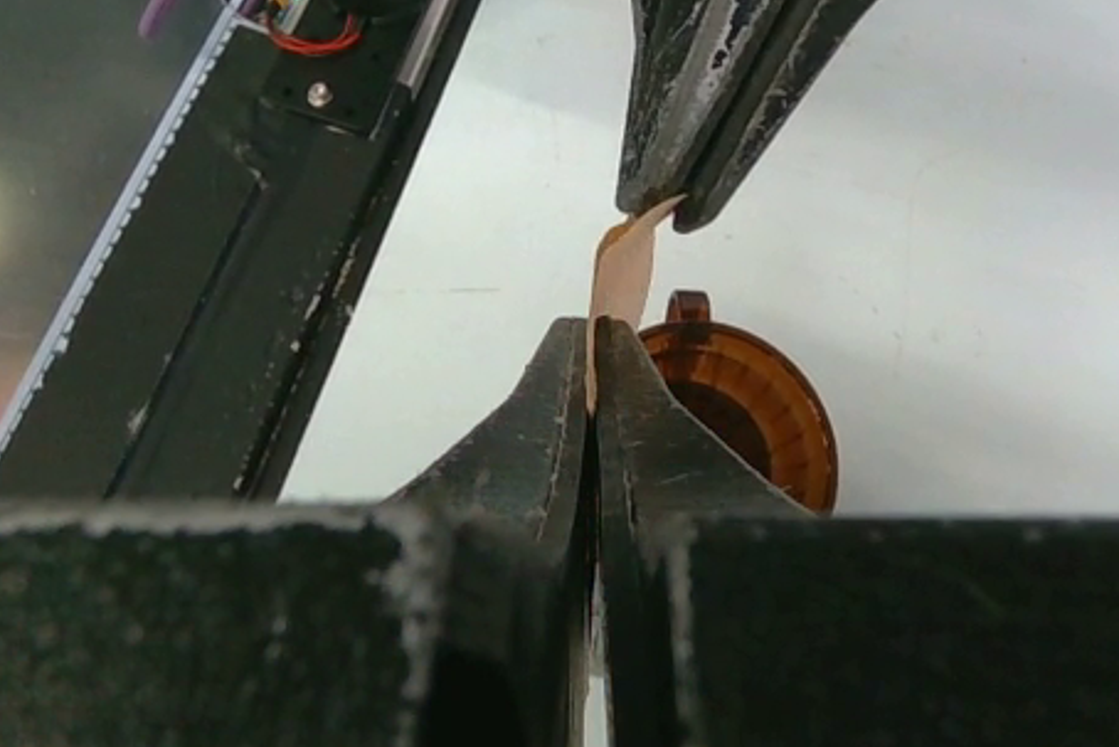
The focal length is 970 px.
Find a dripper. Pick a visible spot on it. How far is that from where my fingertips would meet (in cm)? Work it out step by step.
Where the fingertips would meet: at (592, 341), depth ≈ 14.9 cm
Dripper: at (757, 412), depth ≈ 39.0 cm
Ahead = object depth - fingertip depth = 39.0 - 14.9 = 24.1 cm
Right of the fingertips ≈ 6.5 cm
Down from the fingertips ≈ 5.6 cm
Distance = sqrt(ahead^2 + right^2 + down^2) = sqrt(24.1^2 + 6.5^2 + 5.6^2) = 25.6 cm
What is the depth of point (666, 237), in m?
0.576
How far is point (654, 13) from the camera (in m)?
0.153
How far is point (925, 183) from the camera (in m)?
0.610
